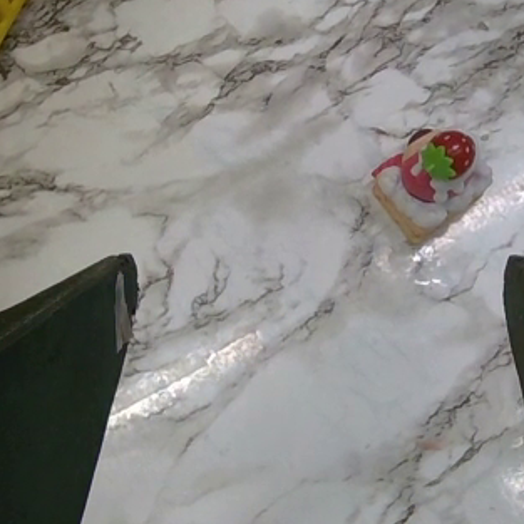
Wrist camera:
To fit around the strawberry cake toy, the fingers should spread 4.4 cm.
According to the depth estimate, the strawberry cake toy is 29.7 cm from the camera.
